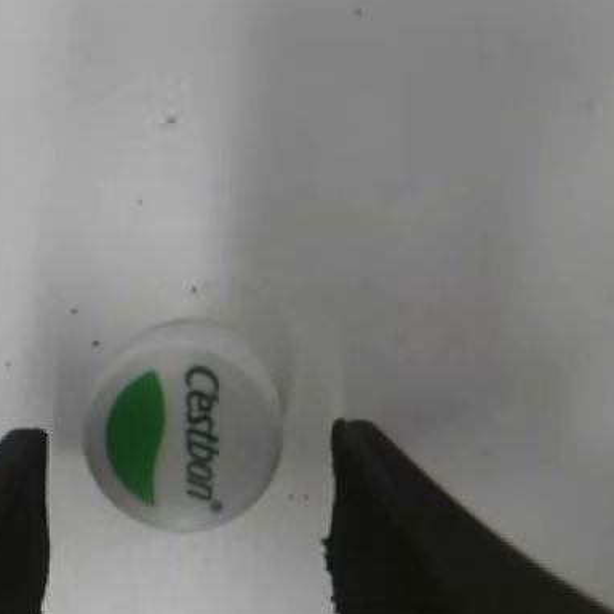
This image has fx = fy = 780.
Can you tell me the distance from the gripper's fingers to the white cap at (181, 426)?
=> approx. 1.5 centimeters
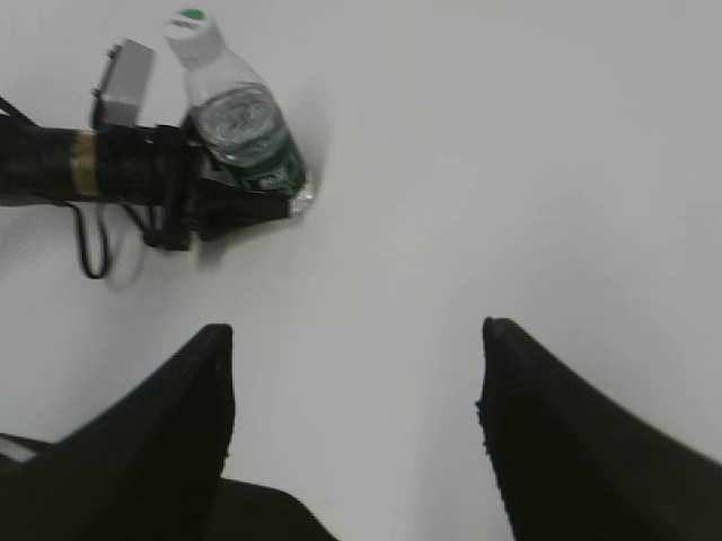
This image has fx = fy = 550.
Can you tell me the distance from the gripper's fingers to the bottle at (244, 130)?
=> approx. 28.8 centimeters
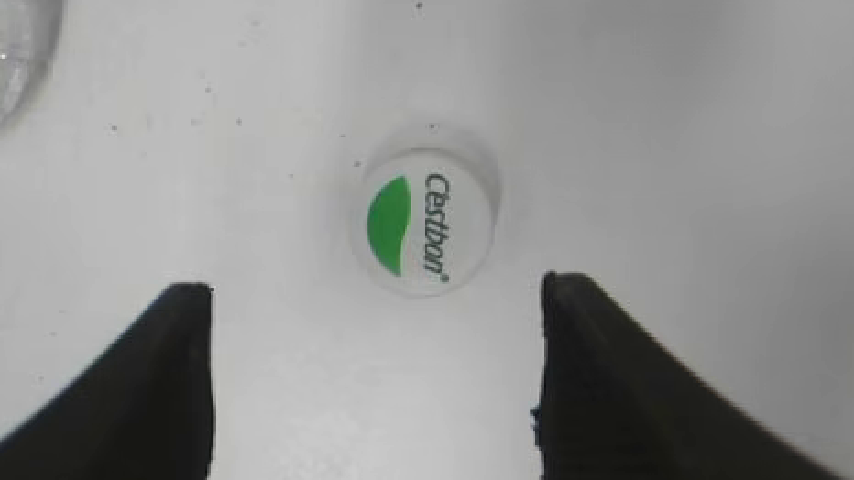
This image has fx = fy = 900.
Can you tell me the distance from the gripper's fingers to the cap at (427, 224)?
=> approx. 6.8 centimeters
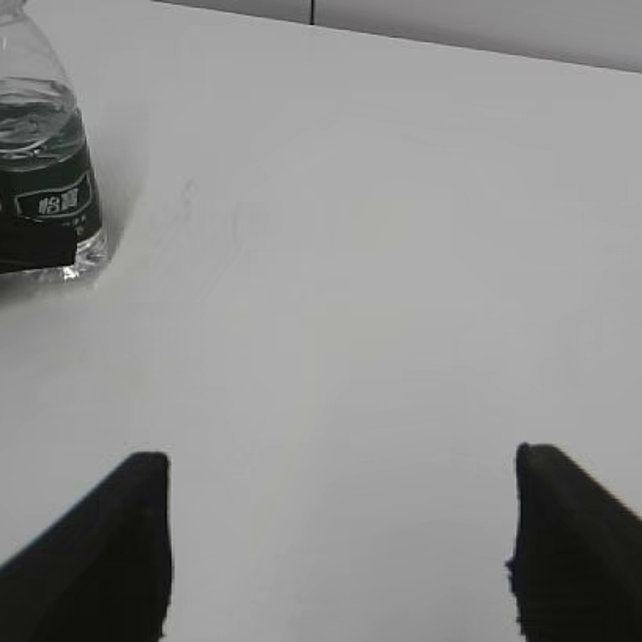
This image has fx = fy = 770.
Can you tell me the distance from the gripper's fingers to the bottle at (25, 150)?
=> approx. 33.3 centimeters
